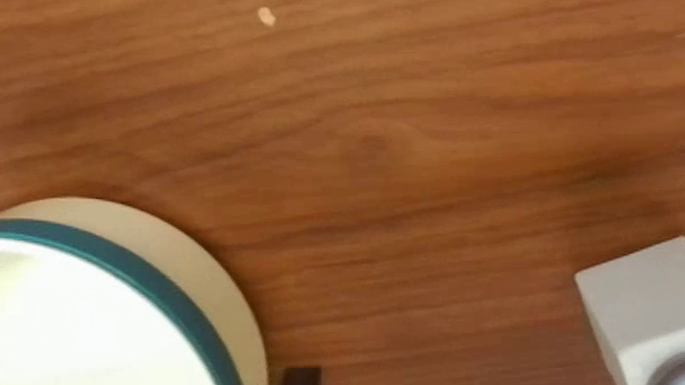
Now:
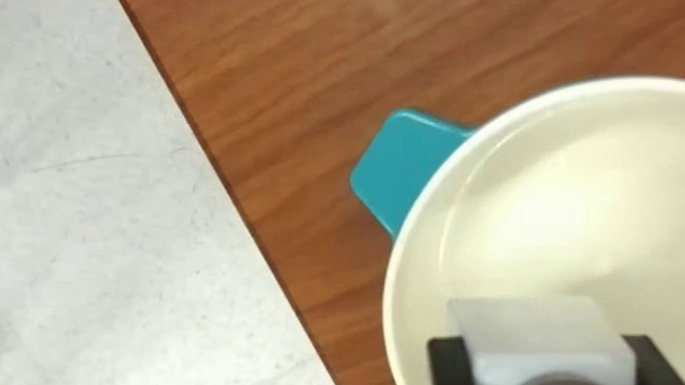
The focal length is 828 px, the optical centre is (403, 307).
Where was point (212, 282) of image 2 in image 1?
out of view
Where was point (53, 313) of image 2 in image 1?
out of view
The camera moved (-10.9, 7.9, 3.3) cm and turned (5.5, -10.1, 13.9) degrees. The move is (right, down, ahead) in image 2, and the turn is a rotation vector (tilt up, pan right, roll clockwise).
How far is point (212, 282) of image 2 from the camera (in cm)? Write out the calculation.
Same point in image 1: out of view, so can't triangulate
Depth: about 110.7 cm
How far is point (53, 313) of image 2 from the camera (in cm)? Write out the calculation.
Same point in image 1: out of view, so can't triangulate
Depth: about 116.7 cm
